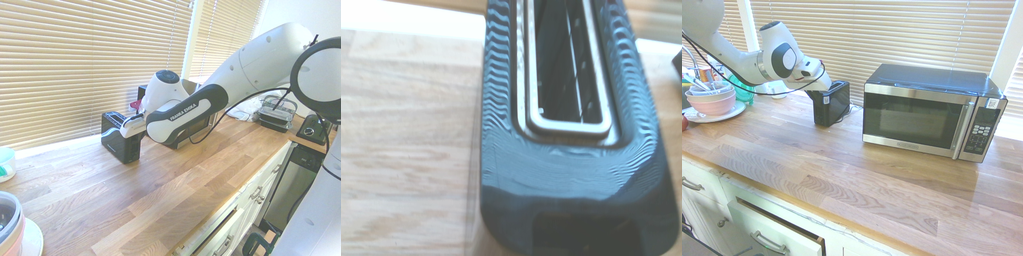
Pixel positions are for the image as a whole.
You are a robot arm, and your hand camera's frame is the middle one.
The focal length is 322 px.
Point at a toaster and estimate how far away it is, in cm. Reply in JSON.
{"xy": [570, 159], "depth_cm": 12.9}
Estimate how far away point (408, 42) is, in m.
0.340
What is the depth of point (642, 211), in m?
0.122
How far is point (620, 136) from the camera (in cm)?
14.1
